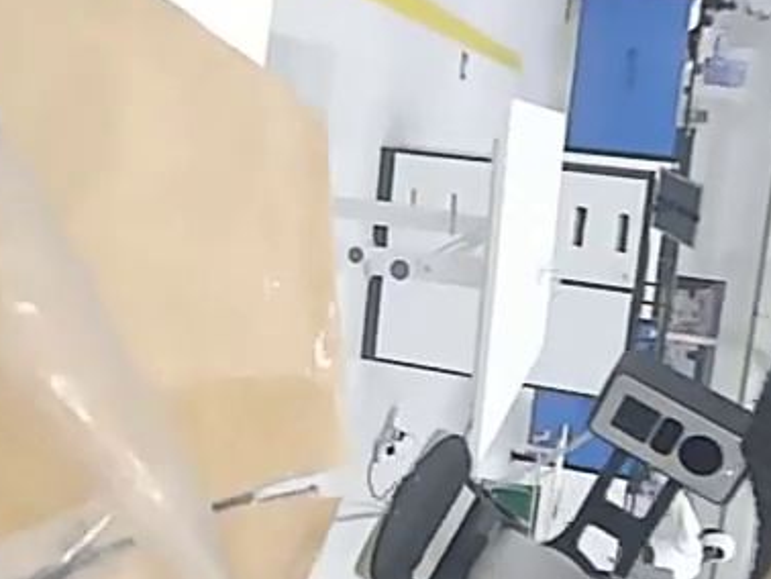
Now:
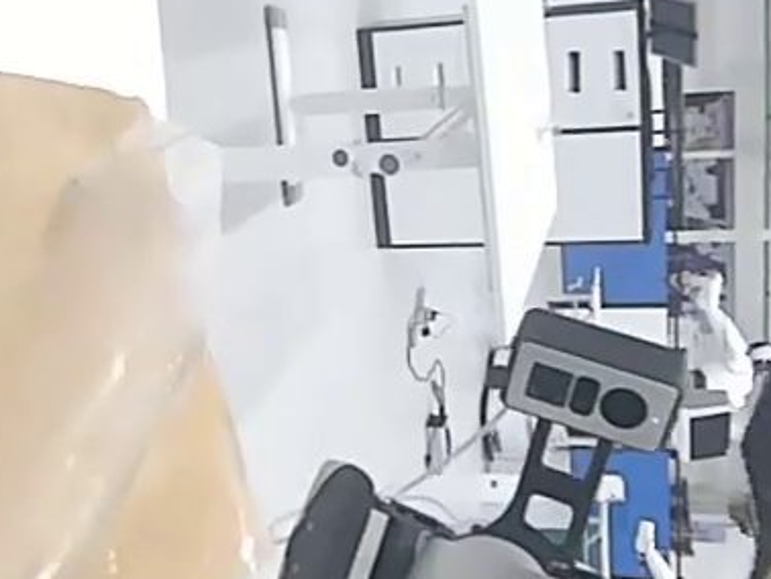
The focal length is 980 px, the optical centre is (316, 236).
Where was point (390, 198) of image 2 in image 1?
[383, 310]
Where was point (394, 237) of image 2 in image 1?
[379, 350]
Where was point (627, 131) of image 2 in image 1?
[620, 292]
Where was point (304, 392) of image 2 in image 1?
hidden
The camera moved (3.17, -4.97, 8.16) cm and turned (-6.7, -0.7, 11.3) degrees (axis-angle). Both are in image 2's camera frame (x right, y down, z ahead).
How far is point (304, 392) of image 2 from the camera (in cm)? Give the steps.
Same point in image 1: hidden, so can't triangulate
Estimated depth: about 263.9 cm
